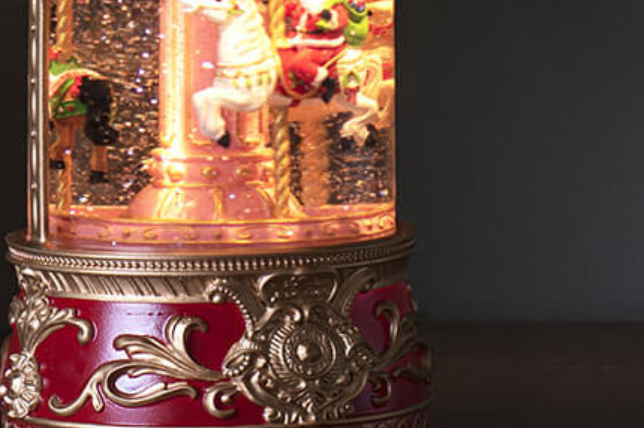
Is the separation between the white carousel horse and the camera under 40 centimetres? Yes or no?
No.

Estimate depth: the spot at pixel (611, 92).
115.7 centimetres.

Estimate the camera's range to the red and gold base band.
92.2 centimetres.

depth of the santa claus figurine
96.2 centimetres.

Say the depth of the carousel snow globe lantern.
95.6 centimetres.

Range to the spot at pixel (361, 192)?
97.6 centimetres.

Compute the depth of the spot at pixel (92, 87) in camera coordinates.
97.0 centimetres.

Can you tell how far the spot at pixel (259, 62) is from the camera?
95.4 centimetres.

